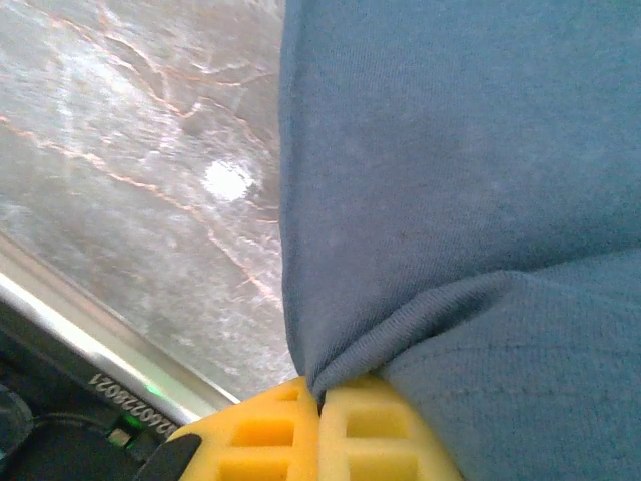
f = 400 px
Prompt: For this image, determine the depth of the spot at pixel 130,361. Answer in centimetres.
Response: Around 17 cm

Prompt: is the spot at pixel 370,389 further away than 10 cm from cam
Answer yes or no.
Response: No

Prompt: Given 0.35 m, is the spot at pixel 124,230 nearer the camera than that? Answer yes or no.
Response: Yes

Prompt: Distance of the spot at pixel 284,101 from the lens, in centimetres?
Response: Around 12 cm

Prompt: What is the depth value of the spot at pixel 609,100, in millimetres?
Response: Around 106 mm

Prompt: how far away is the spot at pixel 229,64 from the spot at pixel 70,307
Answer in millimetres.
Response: Around 118 mm

